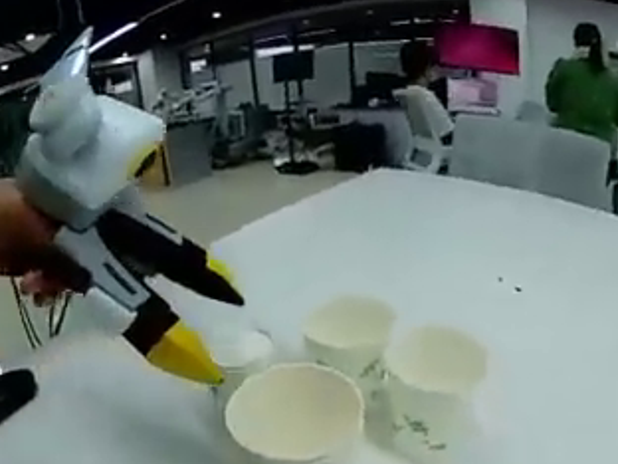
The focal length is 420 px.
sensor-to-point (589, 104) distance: 69.8 inches
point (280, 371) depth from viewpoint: 9.3 inches
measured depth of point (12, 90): 174.7 inches
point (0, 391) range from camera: 14.1 inches
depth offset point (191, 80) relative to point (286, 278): 207.1 inches
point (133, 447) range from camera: 11.9 inches
